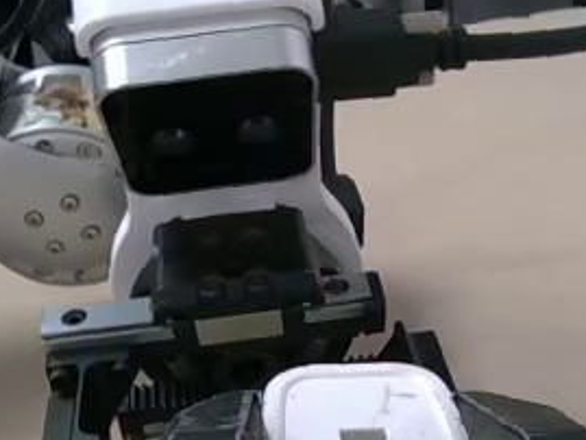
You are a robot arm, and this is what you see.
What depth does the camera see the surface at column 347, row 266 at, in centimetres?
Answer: Approx. 21.8 cm.
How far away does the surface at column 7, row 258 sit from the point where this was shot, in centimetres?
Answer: Approx. 26.9 cm.
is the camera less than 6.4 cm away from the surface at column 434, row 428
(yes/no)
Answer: No.
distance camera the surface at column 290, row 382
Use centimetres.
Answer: Approx. 9.9 cm.
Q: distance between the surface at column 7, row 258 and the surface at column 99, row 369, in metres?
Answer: Approx. 0.099 m.
